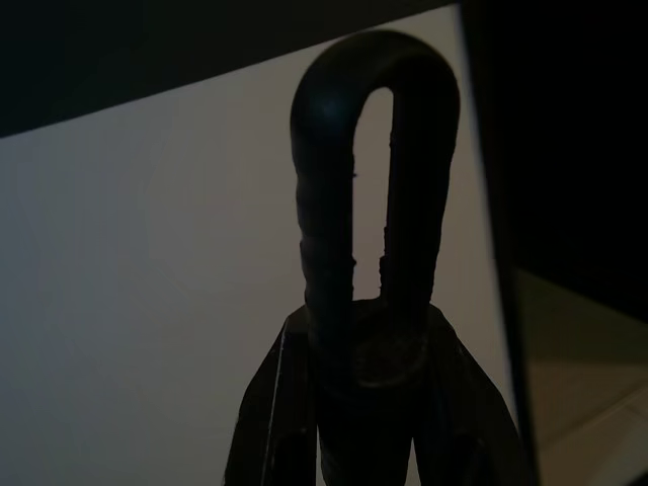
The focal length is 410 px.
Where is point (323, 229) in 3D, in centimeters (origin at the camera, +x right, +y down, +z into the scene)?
(0.0, -0.1, 6.1)

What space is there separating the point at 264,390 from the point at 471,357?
0.038 m

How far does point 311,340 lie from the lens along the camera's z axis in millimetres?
73

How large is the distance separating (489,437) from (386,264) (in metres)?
0.032

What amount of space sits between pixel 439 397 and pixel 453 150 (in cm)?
4.1

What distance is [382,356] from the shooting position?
72mm

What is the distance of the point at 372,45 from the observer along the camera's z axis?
0.191 ft

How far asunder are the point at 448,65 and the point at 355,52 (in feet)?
0.048

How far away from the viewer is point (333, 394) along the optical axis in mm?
72

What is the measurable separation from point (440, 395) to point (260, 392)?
3.1 cm

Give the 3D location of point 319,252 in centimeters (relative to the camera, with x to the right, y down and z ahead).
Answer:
(-0.1, 0.2, 6.3)

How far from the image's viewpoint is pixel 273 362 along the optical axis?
0.074 meters

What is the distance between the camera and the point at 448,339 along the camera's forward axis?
0.077 m

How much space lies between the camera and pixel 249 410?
6.8cm

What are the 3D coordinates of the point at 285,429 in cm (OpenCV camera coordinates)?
(-0.6, 3.0, 6.4)

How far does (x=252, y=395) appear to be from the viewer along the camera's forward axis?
0.070 metres

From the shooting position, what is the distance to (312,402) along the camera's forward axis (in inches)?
2.78
